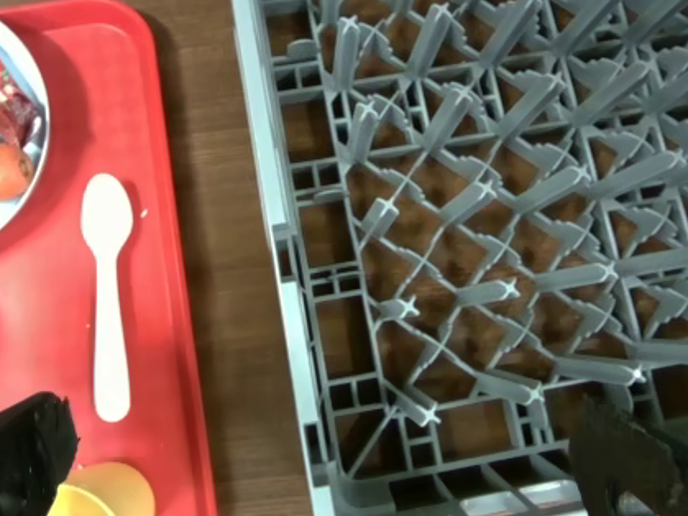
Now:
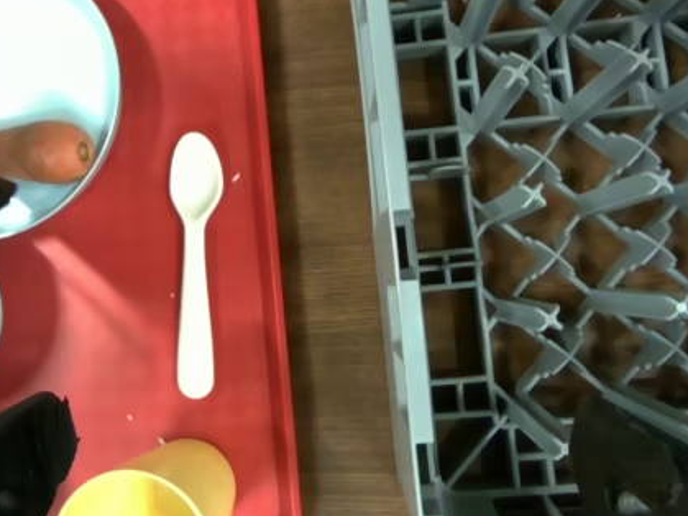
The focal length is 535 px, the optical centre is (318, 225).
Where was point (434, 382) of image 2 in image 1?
[331, 381]
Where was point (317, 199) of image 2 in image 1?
[220, 228]
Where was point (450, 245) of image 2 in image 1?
[338, 260]
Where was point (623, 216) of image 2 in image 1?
[481, 226]
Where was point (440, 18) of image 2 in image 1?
[317, 68]
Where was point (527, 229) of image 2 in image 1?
[403, 242]
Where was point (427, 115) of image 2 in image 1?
[311, 150]
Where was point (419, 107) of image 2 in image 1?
[304, 143]
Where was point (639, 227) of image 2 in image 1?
[492, 233]
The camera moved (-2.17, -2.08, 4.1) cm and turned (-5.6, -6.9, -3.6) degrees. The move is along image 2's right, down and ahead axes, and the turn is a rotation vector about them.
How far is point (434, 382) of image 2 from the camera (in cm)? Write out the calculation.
Same point in image 1: (331, 381)
Lens distortion: small
Corrected for the turn = (331, 381) rotated by (5.6, 6.9, 3.6) degrees = (387, 329)
Shift in y = 329 - 382 = -53 px
Pixels from centre = 329 - 225 = 104 px
Depth = (focal length * move down - pixels from centre * move ahead) / shift = (535 * (-2.08) - 104 * 4.1) / (-53) = (-1112.8 - 426.4) / (-53) = -1539.2 / (-53) = 29.0 cm
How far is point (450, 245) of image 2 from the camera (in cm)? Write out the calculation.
Same point in image 1: (338, 260)
Lens distortion: small
Corrected for the turn = (338, 260) rotated by (5.6, 6.9, 3.6) degrees = (402, 211)
Shift in x = 402 - 450 = -48 px
Pixels from centre = 402 - 318 = 84 px
Depth = (focal length * move right - pixels from centre * move ahead) / shift = (535 * (-2.17) - 84 * 4.1) / (-48) = (-1160.95 - 344.4) / (-48) = -1505.35 / (-48) = 31.4 cm
